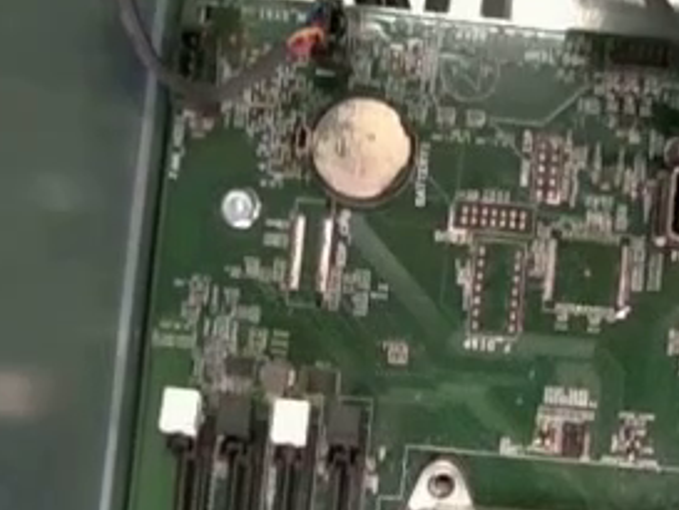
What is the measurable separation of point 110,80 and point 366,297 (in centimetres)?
6.4

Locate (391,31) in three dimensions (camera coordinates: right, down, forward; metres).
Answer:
(0.011, -0.047, 0.208)

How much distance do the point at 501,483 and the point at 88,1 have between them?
4.71 inches

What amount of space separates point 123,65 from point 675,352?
12.2cm

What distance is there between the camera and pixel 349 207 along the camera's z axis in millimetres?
207

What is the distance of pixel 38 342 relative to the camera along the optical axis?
170 mm

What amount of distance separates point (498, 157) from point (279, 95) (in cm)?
4.7

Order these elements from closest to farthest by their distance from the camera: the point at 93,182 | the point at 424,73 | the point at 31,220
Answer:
the point at 31,220 → the point at 93,182 → the point at 424,73

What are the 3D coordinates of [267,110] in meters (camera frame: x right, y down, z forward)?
(-0.014, -0.030, 0.210)

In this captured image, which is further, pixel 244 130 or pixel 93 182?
pixel 244 130

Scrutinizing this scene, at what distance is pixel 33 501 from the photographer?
0.569ft

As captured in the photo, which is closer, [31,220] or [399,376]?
[31,220]

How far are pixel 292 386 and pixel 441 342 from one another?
0.105ft

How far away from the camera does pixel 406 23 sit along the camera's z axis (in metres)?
0.21

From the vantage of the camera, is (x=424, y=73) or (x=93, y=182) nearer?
(x=93, y=182)

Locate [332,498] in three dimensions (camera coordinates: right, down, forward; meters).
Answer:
(-0.001, 0.049, 0.202)

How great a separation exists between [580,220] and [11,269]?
0.11 m

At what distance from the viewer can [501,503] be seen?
20.1cm

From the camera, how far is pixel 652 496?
0.20m

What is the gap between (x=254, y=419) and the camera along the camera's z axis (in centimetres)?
20.1

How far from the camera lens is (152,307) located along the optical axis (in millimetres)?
211

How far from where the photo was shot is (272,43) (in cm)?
21.1

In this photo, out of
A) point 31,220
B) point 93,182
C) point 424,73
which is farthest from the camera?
point 424,73
